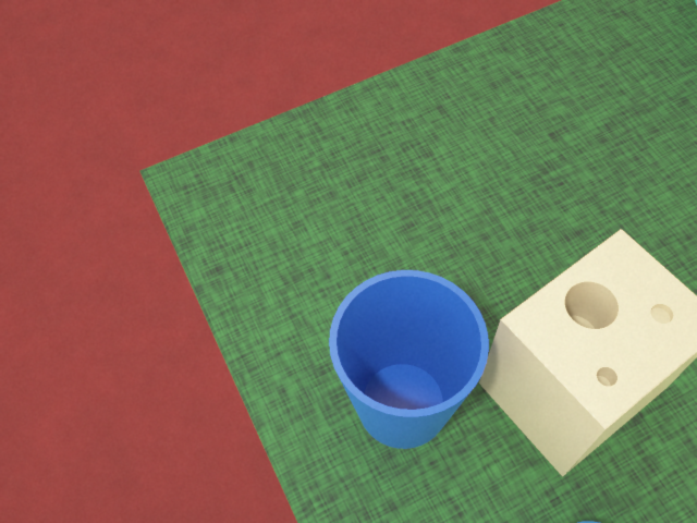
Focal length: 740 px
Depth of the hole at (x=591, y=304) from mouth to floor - 3.4cm
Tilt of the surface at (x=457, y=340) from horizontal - 83°
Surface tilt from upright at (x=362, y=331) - 7°
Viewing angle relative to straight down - 30°
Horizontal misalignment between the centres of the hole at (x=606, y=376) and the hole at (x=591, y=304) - 3.3cm
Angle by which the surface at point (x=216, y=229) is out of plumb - 90°
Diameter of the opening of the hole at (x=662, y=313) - 0.9cm
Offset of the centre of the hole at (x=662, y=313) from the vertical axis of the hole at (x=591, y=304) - 3.0cm
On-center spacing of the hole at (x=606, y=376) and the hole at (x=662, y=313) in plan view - 4.0cm
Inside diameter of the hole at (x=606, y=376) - 0.8cm
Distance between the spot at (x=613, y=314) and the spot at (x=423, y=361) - 10.0cm
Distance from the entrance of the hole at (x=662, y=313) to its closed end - 0.4cm
